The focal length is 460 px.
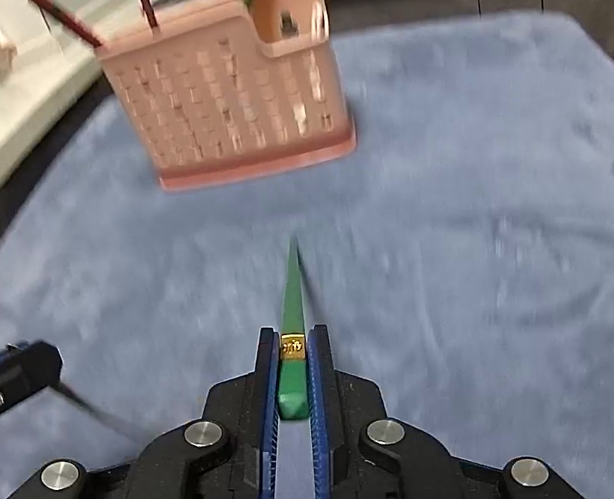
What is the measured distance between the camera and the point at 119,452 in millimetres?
243

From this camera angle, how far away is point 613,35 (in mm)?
656

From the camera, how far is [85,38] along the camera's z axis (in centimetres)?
31.3

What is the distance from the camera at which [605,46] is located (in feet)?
2.211

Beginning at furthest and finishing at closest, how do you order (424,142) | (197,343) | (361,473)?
(424,142)
(197,343)
(361,473)

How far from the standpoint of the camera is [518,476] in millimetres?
65

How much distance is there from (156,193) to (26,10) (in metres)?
0.684

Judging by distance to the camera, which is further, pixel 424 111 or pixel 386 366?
pixel 424 111

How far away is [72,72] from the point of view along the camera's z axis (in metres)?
0.659

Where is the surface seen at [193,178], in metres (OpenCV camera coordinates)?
(-0.102, -0.063, 0.404)

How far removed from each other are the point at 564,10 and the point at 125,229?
0.780 meters

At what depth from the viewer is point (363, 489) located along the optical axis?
7.0 cm

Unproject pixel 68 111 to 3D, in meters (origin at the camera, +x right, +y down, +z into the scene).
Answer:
(-0.388, -0.221, 0.659)

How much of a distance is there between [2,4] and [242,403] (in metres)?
1.031

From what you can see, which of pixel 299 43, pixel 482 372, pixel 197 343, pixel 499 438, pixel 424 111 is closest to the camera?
pixel 499 438

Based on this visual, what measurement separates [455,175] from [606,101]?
18.3 centimetres

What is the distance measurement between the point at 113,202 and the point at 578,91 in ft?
1.525

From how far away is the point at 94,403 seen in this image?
0.895ft

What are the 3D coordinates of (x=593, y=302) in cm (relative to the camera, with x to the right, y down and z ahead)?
(16.4, 3.2, 22.9)

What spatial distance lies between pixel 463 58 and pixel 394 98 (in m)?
0.106

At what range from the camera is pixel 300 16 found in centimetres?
35.0

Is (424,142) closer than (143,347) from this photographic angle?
No

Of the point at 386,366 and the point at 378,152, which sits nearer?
the point at 386,366
